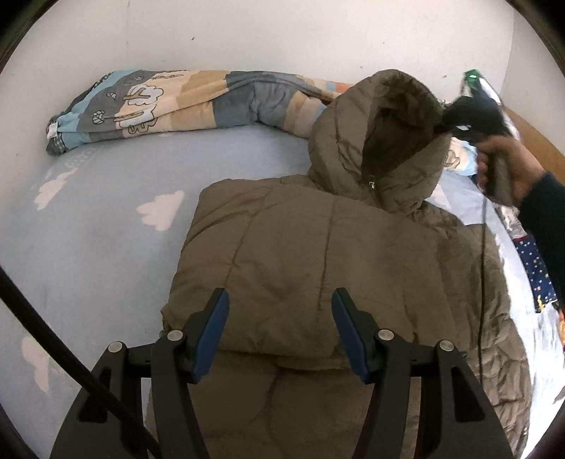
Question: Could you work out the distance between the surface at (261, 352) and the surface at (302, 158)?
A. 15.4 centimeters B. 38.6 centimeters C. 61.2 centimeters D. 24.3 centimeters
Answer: B.

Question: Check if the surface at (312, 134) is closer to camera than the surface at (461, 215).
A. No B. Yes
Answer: B.

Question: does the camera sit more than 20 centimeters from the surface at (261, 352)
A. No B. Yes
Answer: A.

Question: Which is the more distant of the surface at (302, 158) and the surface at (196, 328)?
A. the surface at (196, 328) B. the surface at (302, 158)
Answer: B.

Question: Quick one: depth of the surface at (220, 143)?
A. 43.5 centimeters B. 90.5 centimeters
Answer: A.

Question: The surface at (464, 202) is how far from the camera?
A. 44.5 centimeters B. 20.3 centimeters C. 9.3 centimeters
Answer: A.

